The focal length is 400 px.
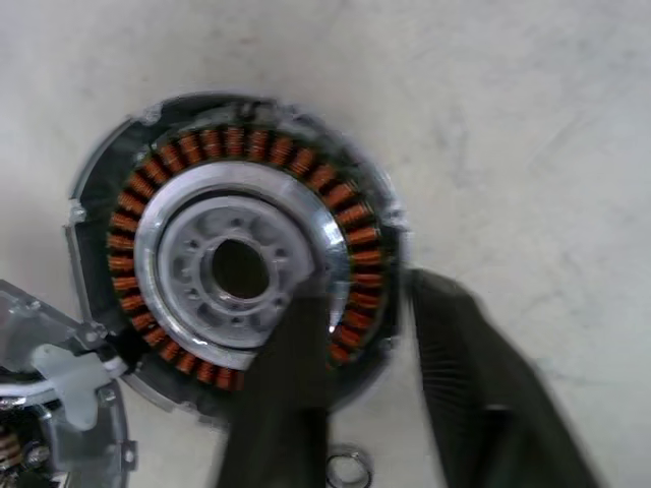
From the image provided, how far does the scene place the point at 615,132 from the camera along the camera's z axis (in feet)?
0.353

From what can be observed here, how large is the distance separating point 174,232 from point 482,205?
88mm

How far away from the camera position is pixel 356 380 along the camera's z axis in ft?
0.374

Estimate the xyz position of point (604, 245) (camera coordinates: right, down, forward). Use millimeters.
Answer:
(81, 0, 117)

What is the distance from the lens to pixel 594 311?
0.401 ft

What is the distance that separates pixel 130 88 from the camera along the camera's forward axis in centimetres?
12.5

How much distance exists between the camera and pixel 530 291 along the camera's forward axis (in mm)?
124

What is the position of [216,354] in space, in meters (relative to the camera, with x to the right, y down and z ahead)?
(-0.032, 0.031, 0.116)

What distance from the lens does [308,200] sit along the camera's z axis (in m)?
0.102

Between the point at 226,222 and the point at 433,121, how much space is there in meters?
0.065

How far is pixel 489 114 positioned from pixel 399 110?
0.082 feet

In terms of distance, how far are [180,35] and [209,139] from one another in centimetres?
4.2

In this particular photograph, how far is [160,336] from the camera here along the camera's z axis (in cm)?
11.5

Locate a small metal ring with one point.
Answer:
[348, 471]

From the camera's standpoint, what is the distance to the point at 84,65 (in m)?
0.127
